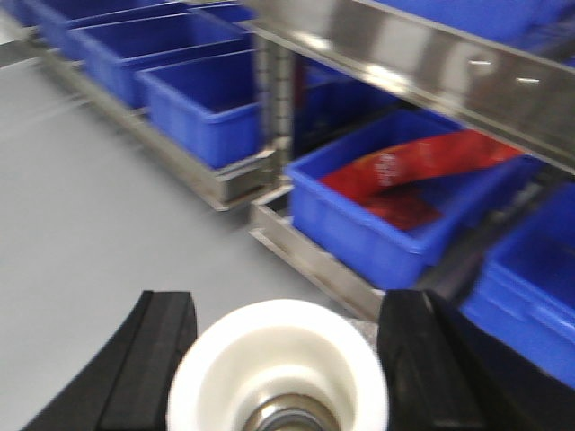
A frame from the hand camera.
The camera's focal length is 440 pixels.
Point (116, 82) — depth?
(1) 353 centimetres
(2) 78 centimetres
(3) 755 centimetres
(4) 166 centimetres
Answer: 4
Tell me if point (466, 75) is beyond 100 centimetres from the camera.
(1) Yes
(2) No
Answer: 2
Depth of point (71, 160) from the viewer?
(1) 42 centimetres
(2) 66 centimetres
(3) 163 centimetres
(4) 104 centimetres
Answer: 3
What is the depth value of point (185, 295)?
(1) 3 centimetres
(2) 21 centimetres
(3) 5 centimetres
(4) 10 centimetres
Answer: 4
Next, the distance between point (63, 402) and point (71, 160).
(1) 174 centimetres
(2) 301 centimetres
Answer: 1
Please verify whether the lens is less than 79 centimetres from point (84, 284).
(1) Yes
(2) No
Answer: 2
